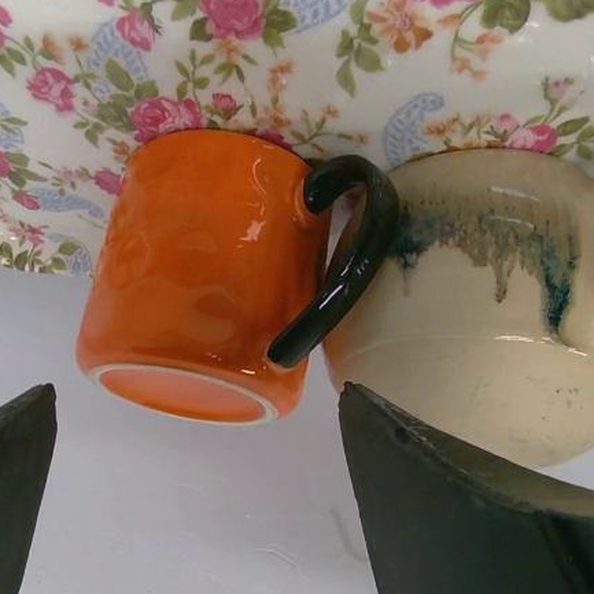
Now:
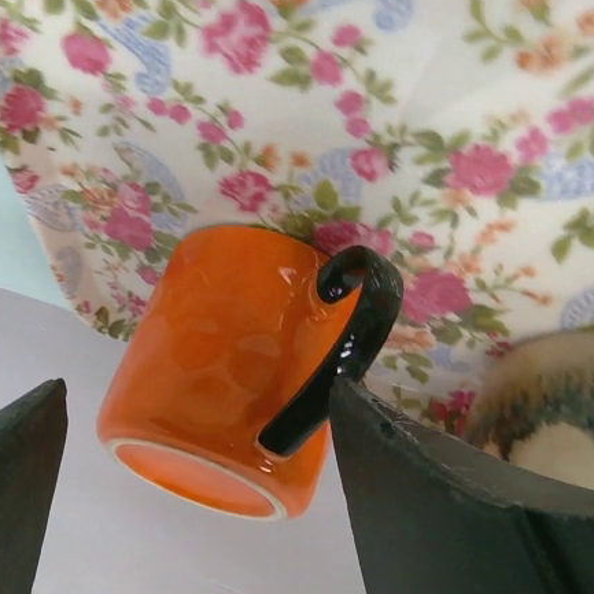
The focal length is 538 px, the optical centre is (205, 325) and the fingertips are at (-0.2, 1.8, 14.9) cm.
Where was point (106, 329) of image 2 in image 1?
[12, 263]
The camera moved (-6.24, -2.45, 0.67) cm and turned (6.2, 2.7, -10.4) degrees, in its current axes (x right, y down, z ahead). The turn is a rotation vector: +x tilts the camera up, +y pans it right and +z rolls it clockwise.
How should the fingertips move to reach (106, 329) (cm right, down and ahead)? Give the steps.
Match in image 1: (12, 263)
Lens distortion: small
Without the rotation = (12, 263) rotated by (-6.2, -2.7, 10.4) degrees = (-6, 284)
Shift in x = -6 - 106 = -112 px
Pixels from centre = -6 - 205 = -211 px
Depth = (focal length * move right - pixels from centre * move ahead) / shift = (538 * (-6.24) - (-211) * 0.67) / (-112) = (-3357.12 - (-141.37)) / (-112) = -3215.75 / (-112) = 28.7 cm
Right of the camera = (x - centre x) * depth / focal length = (106 - 205) * 28.7 / 538 = -5.3 cm
Down from the camera = (y - centre y) * depth / focal length = (329 - 325) * 28.7 / 538 = 0.2 cm
Offset = (right, down, depth) - fingertips = (-5.3, 0.2, 28.7) - (-0.2, 1.8, 14.9) = (-5.1, -1.6, 13.8) cm
Would the fingertips close on that exact spot? no
